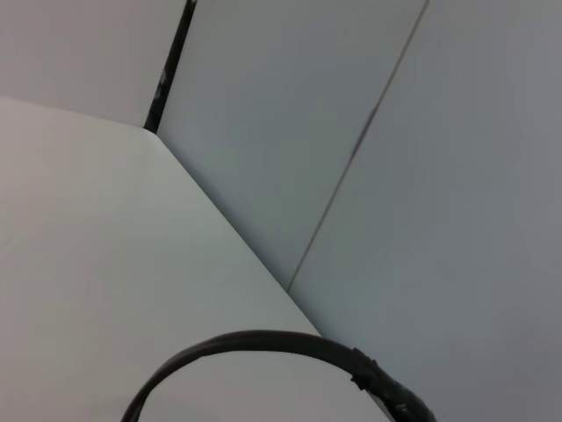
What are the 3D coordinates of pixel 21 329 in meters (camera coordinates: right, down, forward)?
(-0.172, 0.076, 0.348)

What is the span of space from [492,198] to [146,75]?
535 mm

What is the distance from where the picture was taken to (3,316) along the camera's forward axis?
0.35 m

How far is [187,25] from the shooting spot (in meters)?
0.76

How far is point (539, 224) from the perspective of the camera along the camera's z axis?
0.37 meters

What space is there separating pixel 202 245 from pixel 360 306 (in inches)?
6.98

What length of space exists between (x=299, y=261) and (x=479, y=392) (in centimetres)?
21.7

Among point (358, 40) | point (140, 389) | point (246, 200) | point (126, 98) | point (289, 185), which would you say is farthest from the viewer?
point (126, 98)

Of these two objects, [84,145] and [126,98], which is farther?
[126,98]

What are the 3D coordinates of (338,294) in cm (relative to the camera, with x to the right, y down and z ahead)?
(4.9, 7.8, 50.3)

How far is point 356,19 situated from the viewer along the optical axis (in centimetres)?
50.9

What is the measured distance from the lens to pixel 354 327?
48.5cm

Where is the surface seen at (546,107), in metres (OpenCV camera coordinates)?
(0.178, -0.072, 0.368)

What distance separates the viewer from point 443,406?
16.22 inches

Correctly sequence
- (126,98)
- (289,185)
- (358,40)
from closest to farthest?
(358,40)
(289,185)
(126,98)

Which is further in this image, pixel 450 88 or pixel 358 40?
pixel 358 40

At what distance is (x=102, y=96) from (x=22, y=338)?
47.2 centimetres

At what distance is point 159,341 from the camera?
1.297ft

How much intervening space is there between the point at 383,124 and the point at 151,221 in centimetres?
25.5

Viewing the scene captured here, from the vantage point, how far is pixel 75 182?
21.95 inches

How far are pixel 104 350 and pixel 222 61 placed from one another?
17.08 inches

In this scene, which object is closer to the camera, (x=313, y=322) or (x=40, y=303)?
(x=40, y=303)

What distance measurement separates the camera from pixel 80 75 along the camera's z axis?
0.71 m
